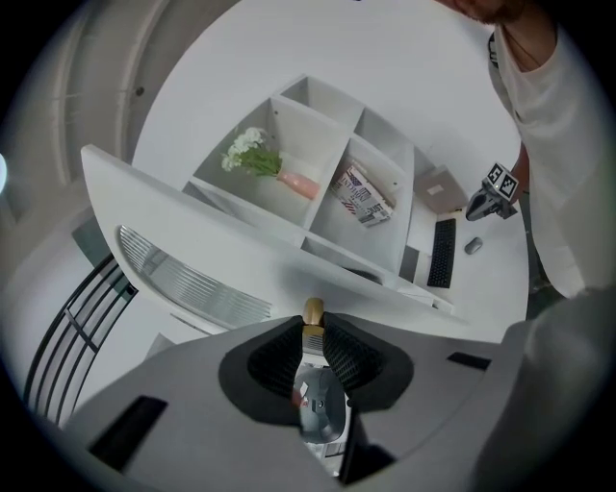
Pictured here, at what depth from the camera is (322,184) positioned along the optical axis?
0.375 m

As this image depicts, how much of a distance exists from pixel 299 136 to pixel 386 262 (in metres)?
0.579

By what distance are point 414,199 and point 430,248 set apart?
1.124ft

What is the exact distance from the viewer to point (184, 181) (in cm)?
26.3

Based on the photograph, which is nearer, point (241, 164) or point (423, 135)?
point (241, 164)

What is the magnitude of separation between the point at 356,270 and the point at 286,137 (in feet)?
1.951

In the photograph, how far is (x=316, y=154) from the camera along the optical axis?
0.560 meters

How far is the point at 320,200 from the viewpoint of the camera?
359 millimetres

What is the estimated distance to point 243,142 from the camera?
0.296 metres

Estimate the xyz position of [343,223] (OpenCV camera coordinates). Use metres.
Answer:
(0.151, -0.092, 0.647)

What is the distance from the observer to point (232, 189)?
0.472m

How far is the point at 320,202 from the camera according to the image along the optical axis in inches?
14.12

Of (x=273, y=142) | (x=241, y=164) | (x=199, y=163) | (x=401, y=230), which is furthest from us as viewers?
(x=273, y=142)

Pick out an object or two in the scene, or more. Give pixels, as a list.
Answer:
- ribbed-glass door panel (192, 279)
- small brass knob (314, 310)

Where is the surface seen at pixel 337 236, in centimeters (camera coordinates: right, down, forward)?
(12.1, -3.0, 63.0)

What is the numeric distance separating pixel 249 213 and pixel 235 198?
4.8cm

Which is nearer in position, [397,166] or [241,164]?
[241,164]

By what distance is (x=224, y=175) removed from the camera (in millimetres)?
385
